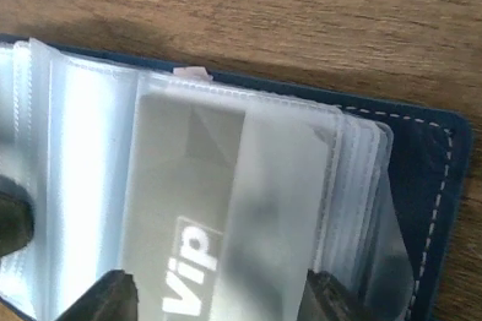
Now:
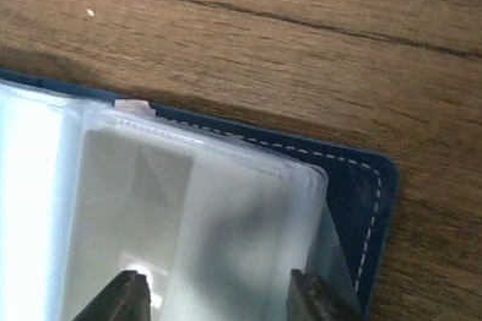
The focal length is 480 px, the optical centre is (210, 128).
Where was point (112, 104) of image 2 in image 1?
moved
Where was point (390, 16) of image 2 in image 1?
out of view
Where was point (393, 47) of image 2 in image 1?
out of view
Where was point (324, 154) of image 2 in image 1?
moved
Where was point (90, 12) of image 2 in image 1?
out of view
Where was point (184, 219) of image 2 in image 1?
moved
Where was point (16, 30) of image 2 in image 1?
out of view
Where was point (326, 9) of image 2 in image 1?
out of view
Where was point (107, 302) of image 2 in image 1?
on the gripper
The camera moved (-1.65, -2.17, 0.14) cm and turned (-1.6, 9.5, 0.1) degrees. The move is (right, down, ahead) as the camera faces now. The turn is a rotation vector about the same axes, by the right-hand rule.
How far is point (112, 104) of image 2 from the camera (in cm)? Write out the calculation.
Same point in image 1: it moved, so can't triangulate
Depth ≈ 12.8 cm
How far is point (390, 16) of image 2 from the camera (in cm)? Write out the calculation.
Same point in image 1: out of view, so can't triangulate
Depth ≈ 10.1 cm
